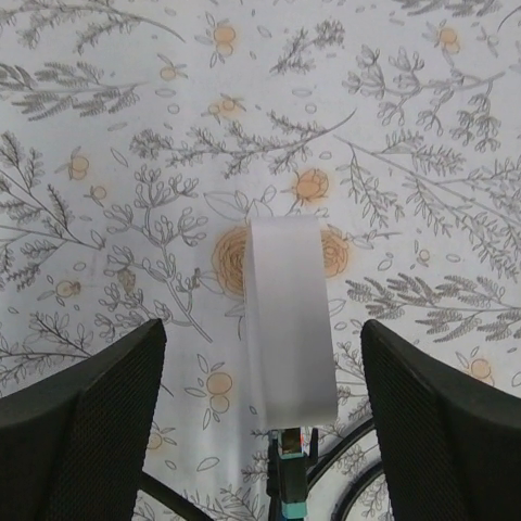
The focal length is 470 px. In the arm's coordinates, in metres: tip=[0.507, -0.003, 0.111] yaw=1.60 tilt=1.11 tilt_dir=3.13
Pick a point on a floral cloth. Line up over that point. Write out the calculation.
Floral cloth: at (60, 140)
Spot straight below the gripper: (264, 324)
Offset right in the image ≈ -0.109 m
Offset up in the image ≈ 0.110 m
Image right, in the arm's axes = (cos(yaw), sin(yaw)) = (cos(1.60), sin(1.60)) = (-0.029, 1.000)
Image up, in the arm's axes = (-sin(yaw), cos(yaw)) = (-1.000, -0.029)
Move = offset right × image right + offset up × image up = -0.109 × (-0.029, 1.000) + 0.110 × (-1.000, -0.029) = (-0.107, -0.112) m
Target = tip + move = (0.507, -0.003) + (-0.107, -0.112) = (0.400, -0.115) m
Length of the move = √((-0.107)² + (-0.112)²) = 0.155 m
Lined up before moving (within 0.02 m)? 0.155 ≥ 0.02, so no
